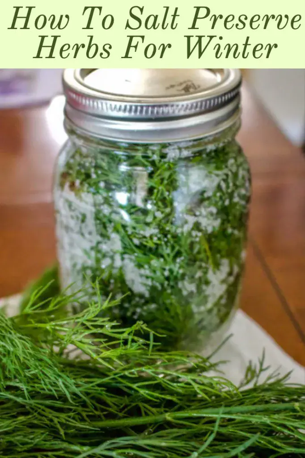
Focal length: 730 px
The real-world width of the glass jar at column 155, row 215 is close to 83 mm.
The longest measurement of the metal jar lid at column 152, row 103 is around 69 mm.
At its longest, the glass jar at column 155, row 215 measures roughly 121 mm.
The direct distance between the metal jar lid at column 152, row 103 and the glass jar at column 155, row 215 works out to 47 mm.
